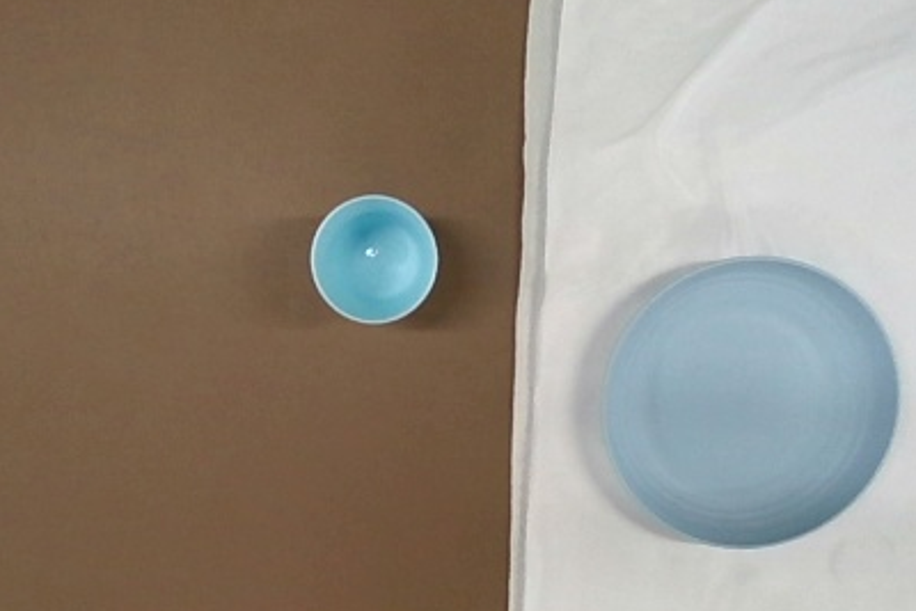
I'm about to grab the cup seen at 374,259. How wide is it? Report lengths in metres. Around 0.082 m across.
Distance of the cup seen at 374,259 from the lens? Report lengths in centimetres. 58.9 cm or so.
